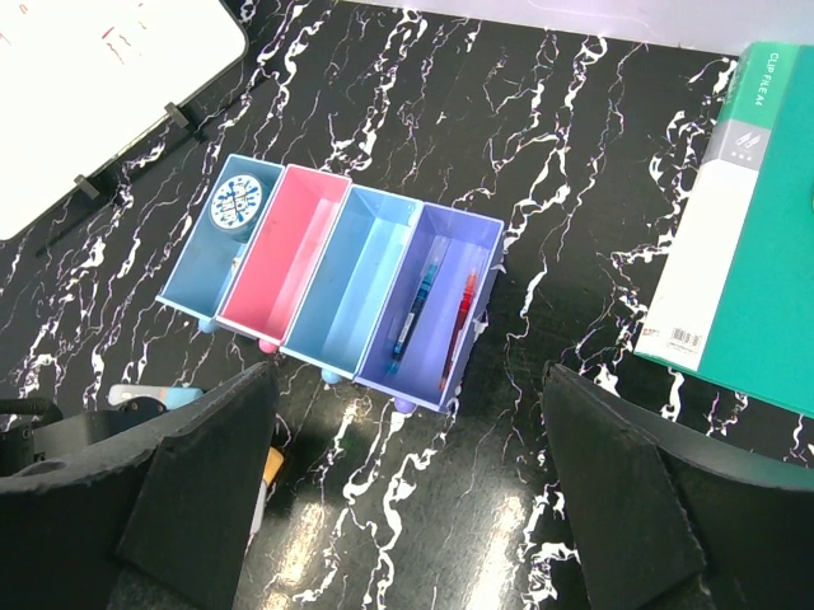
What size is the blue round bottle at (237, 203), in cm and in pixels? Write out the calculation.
True size ≈ 6.2 cm
Endpoints: (224, 231), (251, 175)
Size in pixels = √((251 − 224)² + (231 − 175)²) = 62 px
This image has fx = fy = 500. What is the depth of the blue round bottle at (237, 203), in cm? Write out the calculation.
Depth = focal length × true size ÷ size in pixels = 500 × 6.2 ÷ 62 = 50.0 cm
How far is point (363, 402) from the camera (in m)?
0.483
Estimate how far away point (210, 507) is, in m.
0.101
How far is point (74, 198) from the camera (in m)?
0.650
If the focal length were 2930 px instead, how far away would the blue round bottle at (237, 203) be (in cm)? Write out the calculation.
Depth = focal length × true size ÷ size in pixels = 2930 × 6.2 ÷ 62 = 293.0 cm
